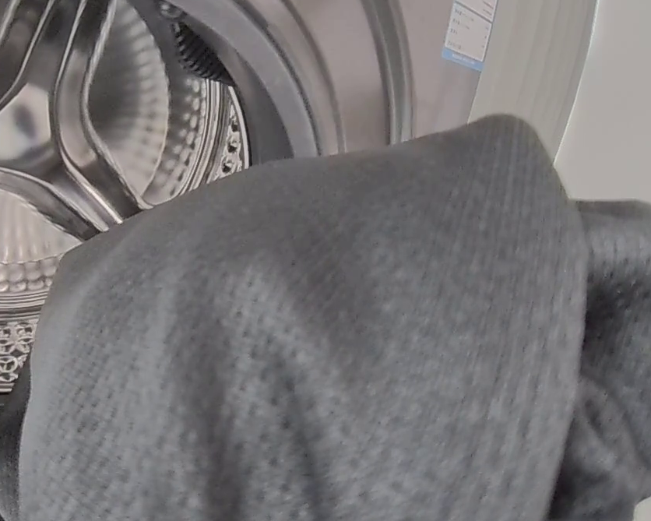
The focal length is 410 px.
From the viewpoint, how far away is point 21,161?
0.338 meters

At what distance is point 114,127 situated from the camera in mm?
392

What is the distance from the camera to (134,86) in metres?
0.391

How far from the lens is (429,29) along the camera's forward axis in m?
0.223

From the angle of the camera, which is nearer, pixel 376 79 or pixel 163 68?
pixel 376 79

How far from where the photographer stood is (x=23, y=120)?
314mm

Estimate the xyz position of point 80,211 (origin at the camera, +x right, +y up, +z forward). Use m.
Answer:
(-0.284, 0.052, 0.412)

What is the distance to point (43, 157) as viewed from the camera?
0.350 meters

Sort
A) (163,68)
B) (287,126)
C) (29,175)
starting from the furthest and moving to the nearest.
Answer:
1. (163,68)
2. (29,175)
3. (287,126)

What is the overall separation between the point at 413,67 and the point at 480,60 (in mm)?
81

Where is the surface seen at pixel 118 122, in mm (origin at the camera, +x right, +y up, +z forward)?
(-228, 153, 394)

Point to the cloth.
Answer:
[339, 409]

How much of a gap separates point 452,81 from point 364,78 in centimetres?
8.4

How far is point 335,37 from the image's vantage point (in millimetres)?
188

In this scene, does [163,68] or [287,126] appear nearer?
[287,126]

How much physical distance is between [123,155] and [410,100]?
335 mm

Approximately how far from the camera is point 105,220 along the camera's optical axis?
43.8cm

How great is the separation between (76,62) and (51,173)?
127 millimetres
